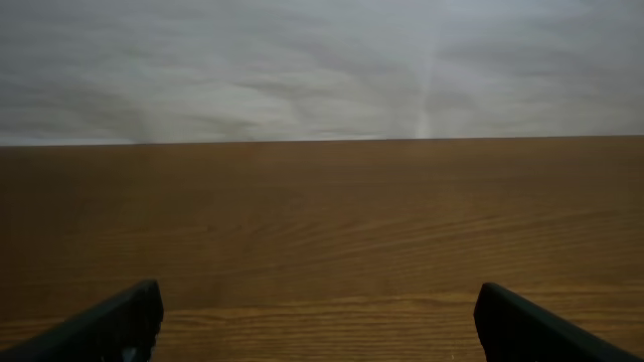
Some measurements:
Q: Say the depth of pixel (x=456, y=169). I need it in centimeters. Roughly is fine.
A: 55 centimeters
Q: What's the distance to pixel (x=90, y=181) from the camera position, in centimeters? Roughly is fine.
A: 50 centimeters
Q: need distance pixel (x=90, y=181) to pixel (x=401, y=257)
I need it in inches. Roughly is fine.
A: 19 inches
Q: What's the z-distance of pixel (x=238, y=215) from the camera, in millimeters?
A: 426 millimeters
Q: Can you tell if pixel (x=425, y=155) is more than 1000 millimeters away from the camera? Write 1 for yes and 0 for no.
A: 0
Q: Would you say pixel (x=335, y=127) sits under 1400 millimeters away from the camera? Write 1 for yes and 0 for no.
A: 1
